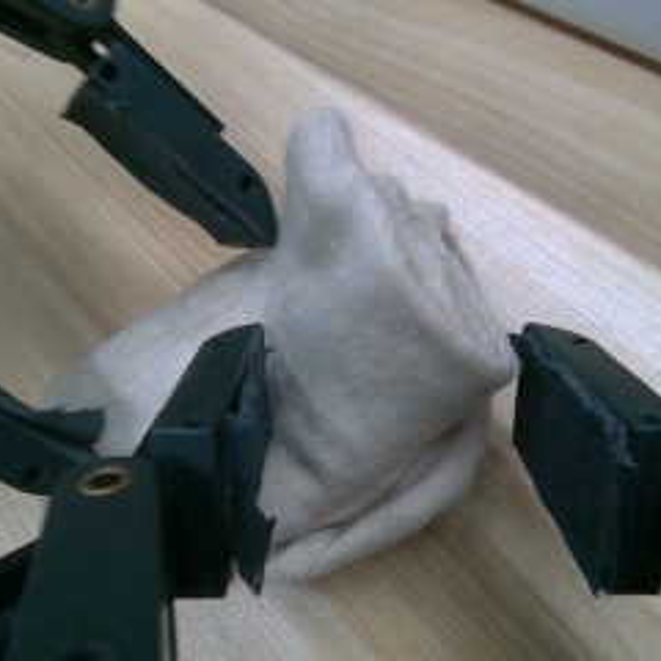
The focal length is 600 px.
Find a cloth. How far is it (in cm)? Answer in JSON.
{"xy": [364, 342], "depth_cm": 7.4}
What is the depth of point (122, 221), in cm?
16.0
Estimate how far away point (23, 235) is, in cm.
16.6
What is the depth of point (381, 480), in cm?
8.1
